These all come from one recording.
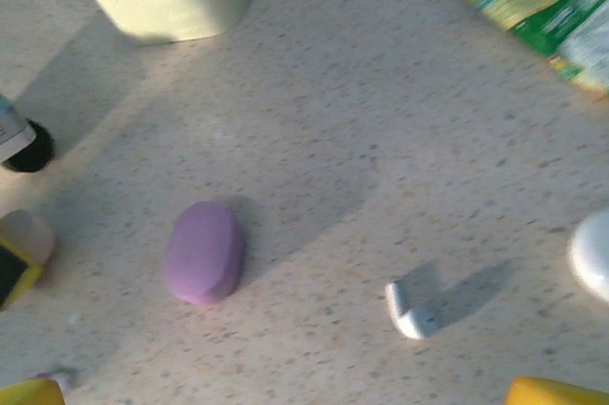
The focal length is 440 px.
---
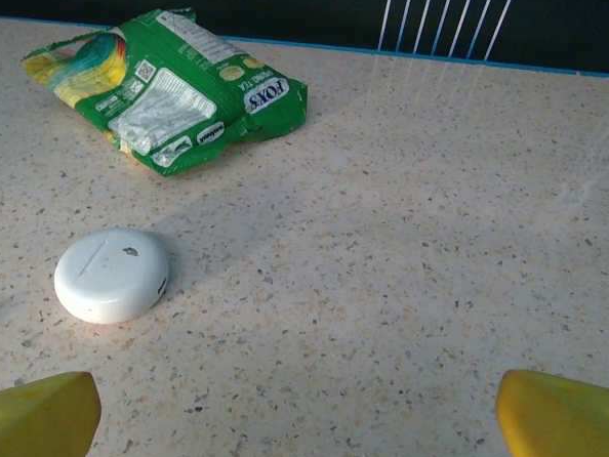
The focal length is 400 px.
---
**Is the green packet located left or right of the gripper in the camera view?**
Left

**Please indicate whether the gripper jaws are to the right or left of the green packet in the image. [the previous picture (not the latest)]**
Left

